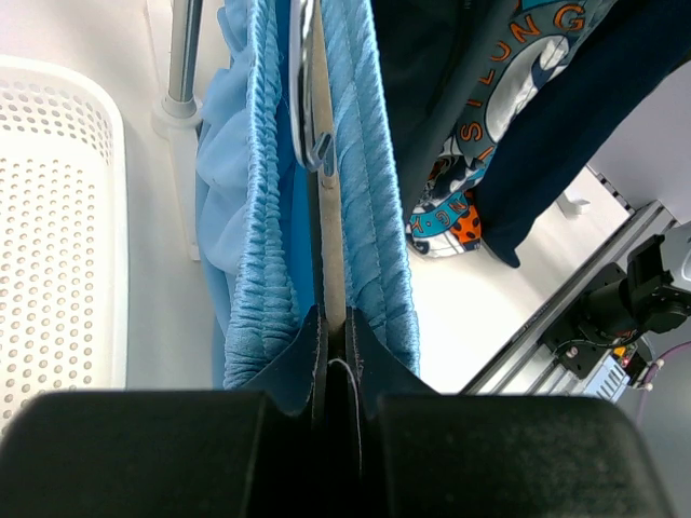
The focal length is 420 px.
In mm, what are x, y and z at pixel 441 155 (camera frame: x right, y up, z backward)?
(88, 100, -392)

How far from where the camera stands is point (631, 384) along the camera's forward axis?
538 millimetres

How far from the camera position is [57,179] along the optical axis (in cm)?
40.9

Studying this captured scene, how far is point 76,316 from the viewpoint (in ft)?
1.199

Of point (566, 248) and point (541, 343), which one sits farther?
point (566, 248)

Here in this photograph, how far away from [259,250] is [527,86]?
27.1 cm

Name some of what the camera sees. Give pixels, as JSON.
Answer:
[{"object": "pale hanger", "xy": [334, 237]}]

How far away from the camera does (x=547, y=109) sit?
14.28 inches

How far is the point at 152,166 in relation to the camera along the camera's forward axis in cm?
45.1

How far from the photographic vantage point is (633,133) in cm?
69.8

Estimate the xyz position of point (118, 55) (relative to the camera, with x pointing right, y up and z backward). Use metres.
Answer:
(-0.273, 0.247, -0.496)

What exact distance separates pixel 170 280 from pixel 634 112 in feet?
2.452

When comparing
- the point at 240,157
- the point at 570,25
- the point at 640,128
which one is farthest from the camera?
the point at 640,128

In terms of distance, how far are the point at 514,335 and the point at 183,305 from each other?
1.254ft

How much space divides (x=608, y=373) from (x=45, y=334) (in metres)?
0.620

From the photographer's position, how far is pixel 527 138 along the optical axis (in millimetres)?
396

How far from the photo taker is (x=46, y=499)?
0.097 feet

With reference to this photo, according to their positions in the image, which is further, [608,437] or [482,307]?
[482,307]
